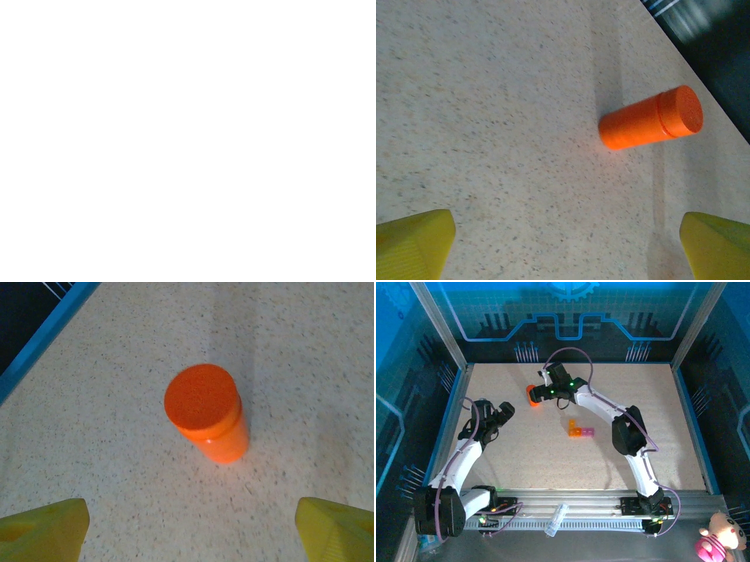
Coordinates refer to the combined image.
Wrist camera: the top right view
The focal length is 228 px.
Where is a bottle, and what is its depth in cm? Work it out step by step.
Location: (651, 119)
Endpoints: (601, 141), (700, 105)
Apparent size = sqrt((700 - 601)**2 + (141 - 105)**2) = 105 px
Physical size ~ 11.8 cm
Distance = focal length * physical size / apparent size = 228 * 11.8 / 105 = 25.6 cm
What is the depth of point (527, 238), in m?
0.225
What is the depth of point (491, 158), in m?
0.219
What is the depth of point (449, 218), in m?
0.090
